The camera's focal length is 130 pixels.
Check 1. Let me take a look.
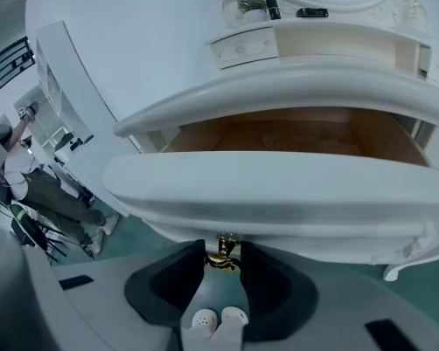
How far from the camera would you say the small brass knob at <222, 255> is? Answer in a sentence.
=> Along the camera's viewing axis, the small brass knob at <222, 255> is 9.8 cm out.
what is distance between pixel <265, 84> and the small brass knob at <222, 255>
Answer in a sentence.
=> Measured in 3D, the distance from pixel <265, 84> to the small brass knob at <222, 255> is 13.5 cm.
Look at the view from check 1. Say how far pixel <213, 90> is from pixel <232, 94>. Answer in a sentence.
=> Pixel <213, 90> and pixel <232, 94> sit about 1.7 cm from each other.
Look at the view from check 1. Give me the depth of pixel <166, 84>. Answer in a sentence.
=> The depth of pixel <166, 84> is 55.7 cm.
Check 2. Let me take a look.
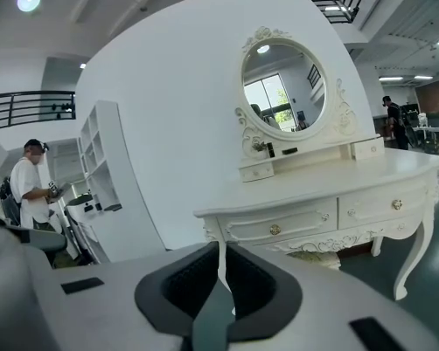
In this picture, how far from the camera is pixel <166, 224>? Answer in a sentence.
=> Relative to the camera, pixel <166, 224> sits at a depth of 123.5 cm.
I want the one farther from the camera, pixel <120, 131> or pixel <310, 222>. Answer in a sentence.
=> Ranking pixel <120, 131> and pixel <310, 222> by depth, the farther comes out as pixel <120, 131>.
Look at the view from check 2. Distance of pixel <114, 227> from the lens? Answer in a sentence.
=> The camera sees pixel <114, 227> at a depth of 98.0 cm.
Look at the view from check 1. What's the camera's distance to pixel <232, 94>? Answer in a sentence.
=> From the lens, pixel <232, 94> is about 9.1 cm away.
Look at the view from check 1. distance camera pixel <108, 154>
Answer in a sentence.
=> The image puts pixel <108, 154> at a depth of 96.5 cm.
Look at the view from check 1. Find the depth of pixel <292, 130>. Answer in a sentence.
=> Looking through the camera, pixel <292, 130> is about 23.0 cm away.
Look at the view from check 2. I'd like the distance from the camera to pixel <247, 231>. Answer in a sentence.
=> The distance from the camera to pixel <247, 231> is 41.0 cm.
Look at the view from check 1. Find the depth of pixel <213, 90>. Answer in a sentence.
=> The distance from the camera to pixel <213, 90> is 9.5 cm.
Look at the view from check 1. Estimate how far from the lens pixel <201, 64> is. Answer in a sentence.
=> Seen from the camera, pixel <201, 64> lies at a depth of 43.6 cm.
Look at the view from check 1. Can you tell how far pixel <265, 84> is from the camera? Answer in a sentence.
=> Pixel <265, 84> sits 7.9 cm from the camera.
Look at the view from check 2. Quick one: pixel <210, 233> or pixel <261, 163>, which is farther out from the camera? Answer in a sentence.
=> In terms of distance to the camera, between pixel <261, 163> and pixel <210, 233> the larger belongs to pixel <261, 163>.
